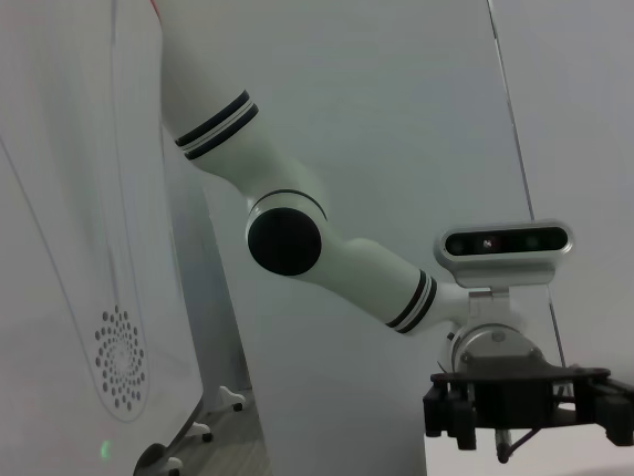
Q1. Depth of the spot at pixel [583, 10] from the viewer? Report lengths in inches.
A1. 30.3 in

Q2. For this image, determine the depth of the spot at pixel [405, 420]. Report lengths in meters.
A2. 0.859 m

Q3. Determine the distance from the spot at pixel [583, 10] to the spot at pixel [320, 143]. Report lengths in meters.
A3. 0.338 m

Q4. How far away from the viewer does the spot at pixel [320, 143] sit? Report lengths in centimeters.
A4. 83.6 cm

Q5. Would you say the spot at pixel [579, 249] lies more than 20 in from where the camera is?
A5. yes

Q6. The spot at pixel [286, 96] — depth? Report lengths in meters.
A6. 0.836 m

